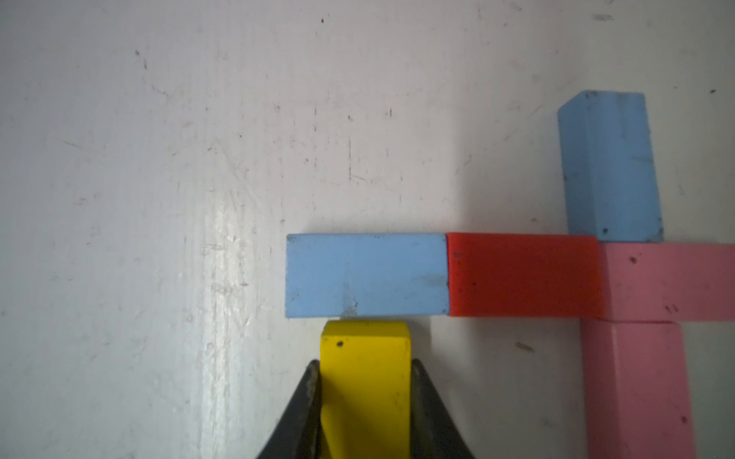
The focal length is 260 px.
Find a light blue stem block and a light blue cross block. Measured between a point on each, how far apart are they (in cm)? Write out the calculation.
Light blue stem block: at (366, 276), depth ≈ 9.7 cm
Light blue cross block: at (611, 167), depth ≈ 10.6 cm
Difference in the image plane ≈ 10.9 cm
Depth difference = 10.6 − 9.7 = 0.9 cm
Straight-line distance = √(difference in the image plane² + depth difference²) = √(10.9² + 0.9²) = 10.9 cm
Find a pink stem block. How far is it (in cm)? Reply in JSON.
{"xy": [668, 282], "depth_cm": 10.1}
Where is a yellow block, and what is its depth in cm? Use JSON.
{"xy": [364, 342], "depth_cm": 8.5}
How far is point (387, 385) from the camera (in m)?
0.084
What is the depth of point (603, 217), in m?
0.104
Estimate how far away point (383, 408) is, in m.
0.083
